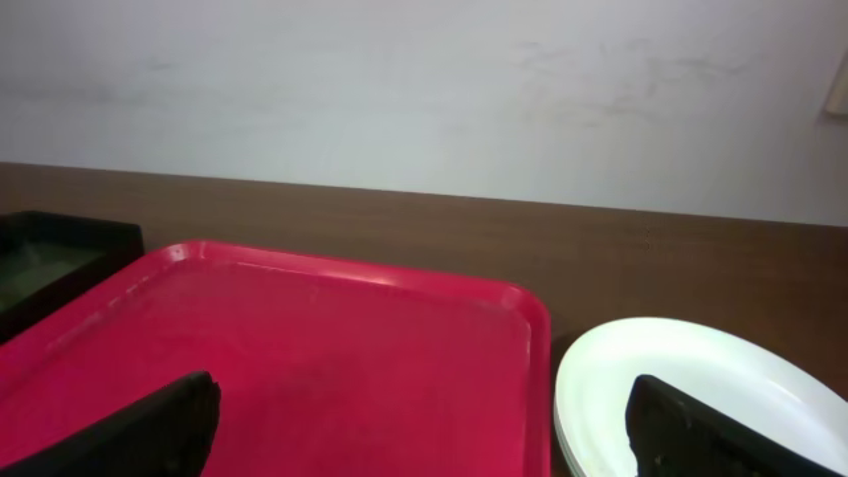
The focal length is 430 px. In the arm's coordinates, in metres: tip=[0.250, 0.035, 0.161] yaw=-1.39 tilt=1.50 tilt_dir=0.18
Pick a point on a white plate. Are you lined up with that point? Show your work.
White plate: at (720, 369)
Going straight down, the gripper lands: below the picture
Gap right in the picture ≈ 0.218 m
Gap up in the picture ≈ 0.163 m
Picture right, in the arm's axes = (cos(yaw), sin(yaw)) = (cos(-1.39), sin(-1.39)) = (0.180, -0.984)
Picture up, in the arm's axes = (-sin(yaw), cos(yaw)) = (0.984, 0.180)
Move = gap right × picture right + gap up × picture up = 0.218 × (0.180, -0.984) + 0.163 × (0.984, 0.180) = (0.200, -0.185) m
Target = tip + move = (0.250, 0.035) + (0.200, -0.185) = (0.450, -0.150) m
Distance to move = √(0.200² + (-0.185)²) = 0.272 m
Lined up (within 0.02 m)? 0.272 ≥ 0.02, so no
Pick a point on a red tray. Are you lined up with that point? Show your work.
Red tray: at (375, 362)
Going straight down, the gripper lands: below the picture
Gap right in the picture ≈ -0.037 m
Gap up in the picture ≈ 0.184 m
Picture right, in the arm's axes = (cos(yaw), sin(yaw)) = (cos(-1.39), sin(-1.39)) = (0.180, -0.984)
Picture up, in the arm's axes = (-sin(yaw), cos(yaw)) = (0.984, 0.180)
Move = gap right × picture right + gap up × picture up = -0.037 × (0.180, -0.984) + 0.184 × (0.984, 0.180) = (0.174, 0.070) m
Target = tip + move = (0.250, 0.035) + (0.174, 0.070) = (0.424, 0.105) m
Distance to move = √(0.174² + 0.070²) = 0.188 m
Lined up (within 0.02 m)? 0.188 ≥ 0.02, so no
